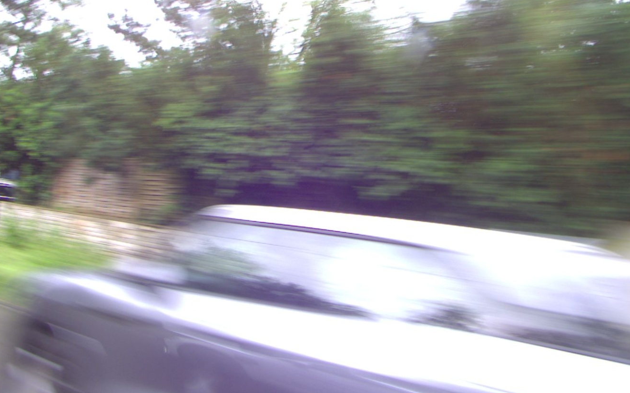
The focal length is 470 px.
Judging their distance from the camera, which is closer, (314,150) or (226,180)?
(314,150)

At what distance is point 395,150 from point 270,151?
249 cm

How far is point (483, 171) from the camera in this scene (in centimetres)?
696

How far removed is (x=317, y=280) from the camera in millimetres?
2375

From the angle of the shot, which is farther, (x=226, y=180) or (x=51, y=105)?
(x=51, y=105)

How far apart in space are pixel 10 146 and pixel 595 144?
15.1 meters

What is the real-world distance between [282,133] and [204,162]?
6.19ft

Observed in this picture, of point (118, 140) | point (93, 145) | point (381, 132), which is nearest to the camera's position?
point (381, 132)

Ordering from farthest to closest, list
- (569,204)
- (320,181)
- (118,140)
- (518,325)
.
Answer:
(118,140)
(320,181)
(569,204)
(518,325)

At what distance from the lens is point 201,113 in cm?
991

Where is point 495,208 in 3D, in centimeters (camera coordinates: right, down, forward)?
(275, 18, 731)

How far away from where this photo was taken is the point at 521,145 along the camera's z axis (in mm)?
6878

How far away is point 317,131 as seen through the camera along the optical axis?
26.4 feet

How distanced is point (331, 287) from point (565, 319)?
1028mm

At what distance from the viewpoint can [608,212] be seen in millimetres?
6657

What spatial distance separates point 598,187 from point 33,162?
14599mm

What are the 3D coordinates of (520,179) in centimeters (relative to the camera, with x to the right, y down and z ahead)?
(291, -23, 685)

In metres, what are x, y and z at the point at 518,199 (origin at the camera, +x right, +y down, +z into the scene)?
(2.88, 0.05, 6.85)

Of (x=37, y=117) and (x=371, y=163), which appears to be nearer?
(x=371, y=163)

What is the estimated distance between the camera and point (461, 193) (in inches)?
294

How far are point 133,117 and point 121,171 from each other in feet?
10.8

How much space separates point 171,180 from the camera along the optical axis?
37.8ft

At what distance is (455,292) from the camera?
1924mm
